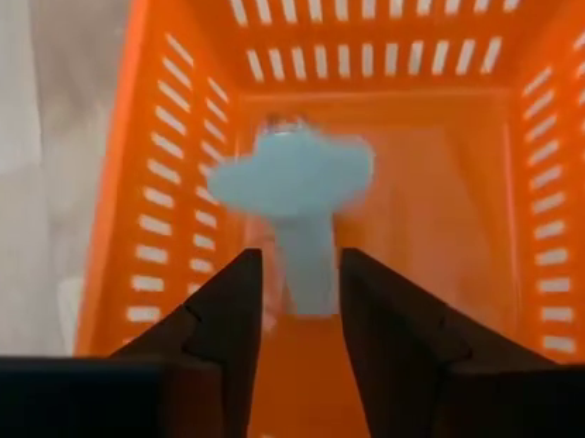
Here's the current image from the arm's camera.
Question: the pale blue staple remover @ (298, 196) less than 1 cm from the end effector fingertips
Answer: No.

